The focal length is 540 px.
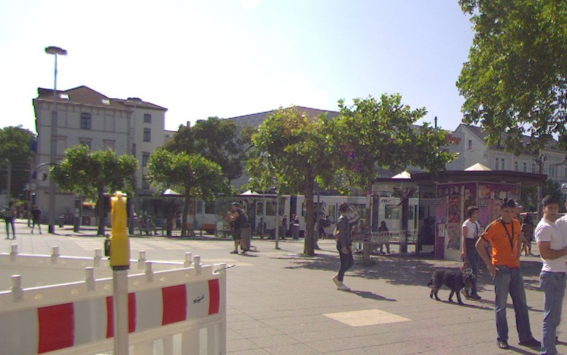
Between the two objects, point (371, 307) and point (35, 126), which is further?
point (35, 126)

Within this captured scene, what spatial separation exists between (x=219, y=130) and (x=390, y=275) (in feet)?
184

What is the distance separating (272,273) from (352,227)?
8384 millimetres

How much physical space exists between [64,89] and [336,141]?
80.2m

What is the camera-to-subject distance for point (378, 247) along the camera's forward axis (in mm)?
20351

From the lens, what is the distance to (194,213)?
4752cm

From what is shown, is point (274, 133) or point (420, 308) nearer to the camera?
point (420, 308)

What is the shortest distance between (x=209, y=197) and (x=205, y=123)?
2878 cm

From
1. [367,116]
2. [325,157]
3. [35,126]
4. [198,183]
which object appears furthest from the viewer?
[35,126]

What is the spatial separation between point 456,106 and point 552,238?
2166 cm

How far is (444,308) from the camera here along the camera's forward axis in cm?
829

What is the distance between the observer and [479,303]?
852 centimetres

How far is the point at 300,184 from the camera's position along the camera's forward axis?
19.8m

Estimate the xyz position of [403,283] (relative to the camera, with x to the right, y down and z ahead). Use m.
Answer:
(2.52, 2.15, 11.14)

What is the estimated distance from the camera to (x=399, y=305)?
8552mm

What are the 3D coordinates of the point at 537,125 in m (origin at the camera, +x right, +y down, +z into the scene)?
(11.93, -2.44, 24.21)

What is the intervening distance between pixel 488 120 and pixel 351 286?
17748 mm

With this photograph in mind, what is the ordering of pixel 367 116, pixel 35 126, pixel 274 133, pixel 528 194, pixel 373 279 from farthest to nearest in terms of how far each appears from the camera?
1. pixel 35 126
2. pixel 528 194
3. pixel 274 133
4. pixel 367 116
5. pixel 373 279

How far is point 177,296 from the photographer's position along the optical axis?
405 centimetres

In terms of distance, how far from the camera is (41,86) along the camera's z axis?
290 ft

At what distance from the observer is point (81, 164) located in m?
38.3

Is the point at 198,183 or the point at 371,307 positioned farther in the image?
the point at 198,183

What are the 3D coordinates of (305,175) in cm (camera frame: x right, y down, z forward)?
(82, -4, 1970)
